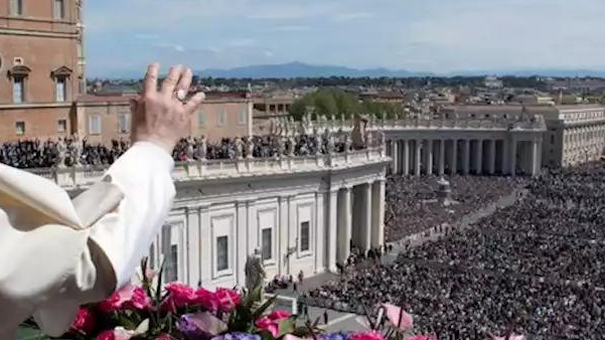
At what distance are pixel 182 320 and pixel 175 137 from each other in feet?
5.77

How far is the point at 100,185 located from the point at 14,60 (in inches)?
1296

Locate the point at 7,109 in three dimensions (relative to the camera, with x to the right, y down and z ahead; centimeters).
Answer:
(-1164, -239, 3220)

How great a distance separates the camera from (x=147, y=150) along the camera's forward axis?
2.33 meters

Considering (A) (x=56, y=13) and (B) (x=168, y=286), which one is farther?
(A) (x=56, y=13)

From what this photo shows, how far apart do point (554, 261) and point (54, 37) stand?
25055 mm

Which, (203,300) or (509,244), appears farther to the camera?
(509,244)

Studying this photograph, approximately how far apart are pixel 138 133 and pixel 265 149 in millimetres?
33229

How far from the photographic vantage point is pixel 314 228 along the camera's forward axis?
37314mm

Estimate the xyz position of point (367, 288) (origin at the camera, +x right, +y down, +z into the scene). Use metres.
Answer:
(2.65, 4.80, 32.92)

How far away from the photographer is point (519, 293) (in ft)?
105

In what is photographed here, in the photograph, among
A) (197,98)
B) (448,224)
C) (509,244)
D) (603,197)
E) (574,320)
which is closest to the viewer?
(197,98)

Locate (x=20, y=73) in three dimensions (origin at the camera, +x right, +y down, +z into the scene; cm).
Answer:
(-1139, -387, 3303)

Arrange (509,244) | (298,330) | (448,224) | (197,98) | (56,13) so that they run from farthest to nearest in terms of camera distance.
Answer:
1. (448,224)
2. (509,244)
3. (56,13)
4. (298,330)
5. (197,98)

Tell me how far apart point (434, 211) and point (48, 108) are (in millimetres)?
33210

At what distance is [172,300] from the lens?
440cm

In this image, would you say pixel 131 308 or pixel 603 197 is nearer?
pixel 131 308

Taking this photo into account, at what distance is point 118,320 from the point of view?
14.1ft

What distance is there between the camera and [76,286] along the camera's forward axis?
72.6 inches

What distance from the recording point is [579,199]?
66468 millimetres

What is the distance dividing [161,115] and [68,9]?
3504cm

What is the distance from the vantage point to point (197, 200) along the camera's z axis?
102 ft

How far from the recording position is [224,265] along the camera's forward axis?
3267 cm
